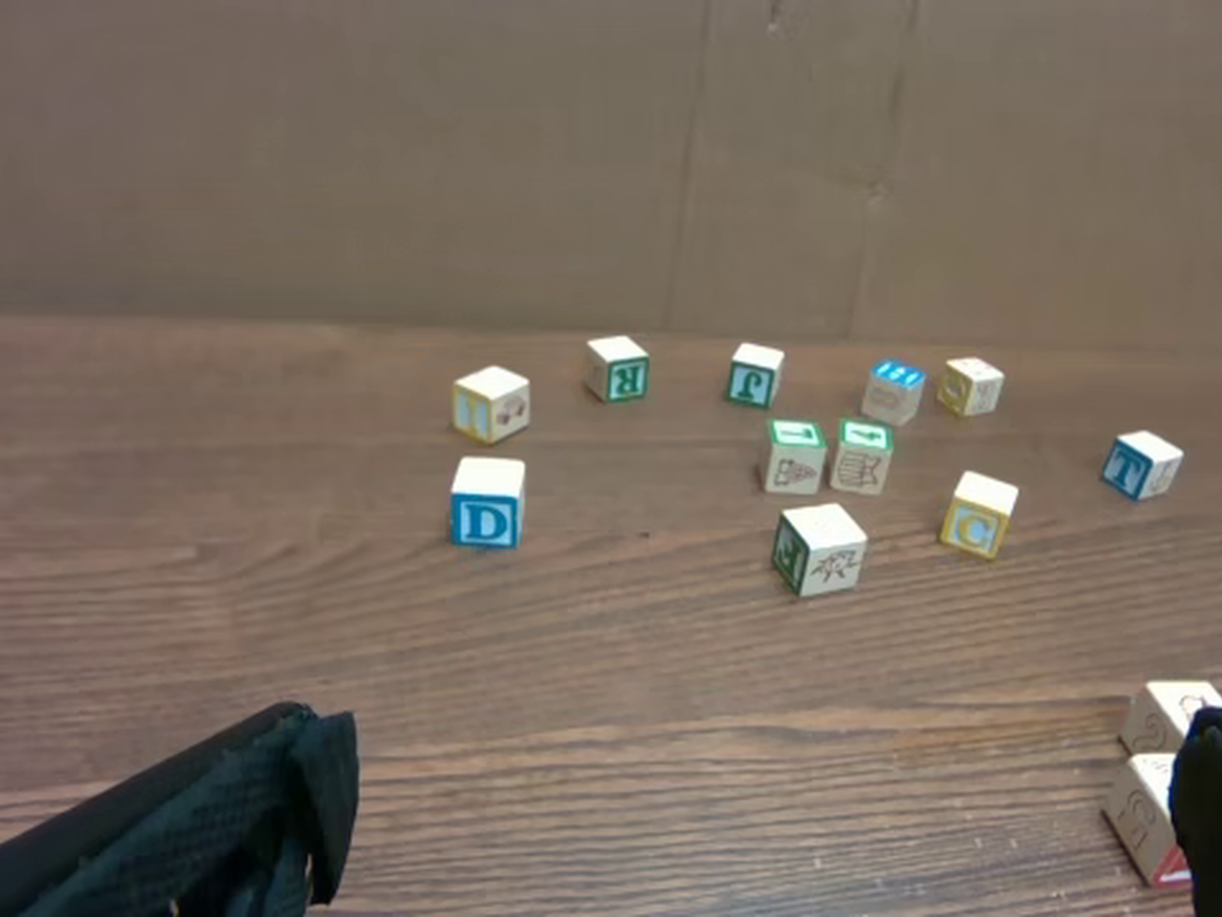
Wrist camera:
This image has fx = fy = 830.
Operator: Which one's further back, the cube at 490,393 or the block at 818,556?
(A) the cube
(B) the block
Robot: A
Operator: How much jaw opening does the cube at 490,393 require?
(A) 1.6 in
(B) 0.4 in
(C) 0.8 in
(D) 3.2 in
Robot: A
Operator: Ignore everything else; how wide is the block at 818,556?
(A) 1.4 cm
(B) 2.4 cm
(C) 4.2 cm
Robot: C
